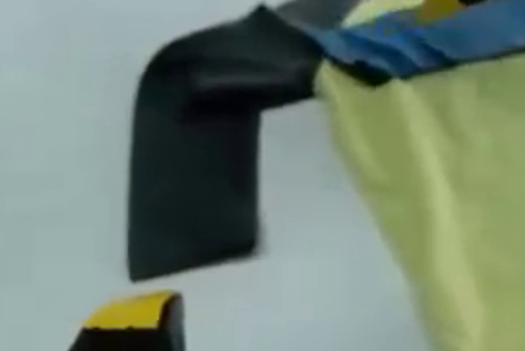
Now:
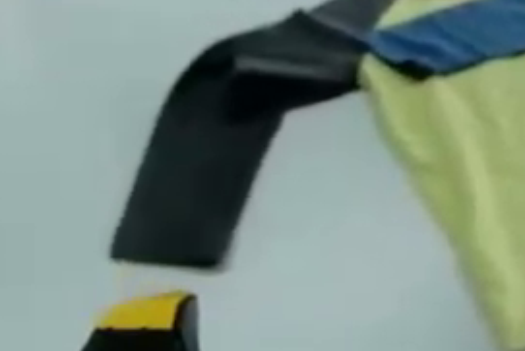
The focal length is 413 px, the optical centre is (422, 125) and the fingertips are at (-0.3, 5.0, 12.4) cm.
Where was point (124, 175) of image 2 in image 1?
[114, 168]
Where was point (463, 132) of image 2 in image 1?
[425, 145]
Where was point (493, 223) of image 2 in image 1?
[454, 251]
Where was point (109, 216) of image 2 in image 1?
[97, 212]
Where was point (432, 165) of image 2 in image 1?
[389, 184]
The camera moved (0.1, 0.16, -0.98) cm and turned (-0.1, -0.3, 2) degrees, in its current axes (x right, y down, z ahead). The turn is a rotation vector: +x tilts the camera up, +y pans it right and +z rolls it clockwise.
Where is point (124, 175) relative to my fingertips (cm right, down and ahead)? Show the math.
Match in image 1: (114, 168)
Lens distortion: too large to triangulate
Estimated depth: about 24.1 cm
Right of the camera: about -21.6 cm
Down from the camera: about 3.6 cm
From the fingertips = (right, down, depth) - fingertips = (-21.6, 3.6, 24.1) - (-0.3, 5.0, 12.4) = (-21.3, -1.4, 11.7) cm
Would the fingertips close on that exact spot? no
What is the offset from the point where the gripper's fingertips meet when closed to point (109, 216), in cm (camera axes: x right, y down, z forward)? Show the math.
Match in image 1: (97, 212)
Lens distortion: too large to triangulate
Estimated depth: about 21.5 cm
Right of the camera: about -21.2 cm
Down from the camera: about 6.1 cm
From the fingertips = (right, down, depth) - fingertips = (-21.2, 6.1, 21.5) - (-0.3, 5.0, 12.4) = (-20.9, 1.1, 9.1) cm
Would the fingertips close on that exact spot? no
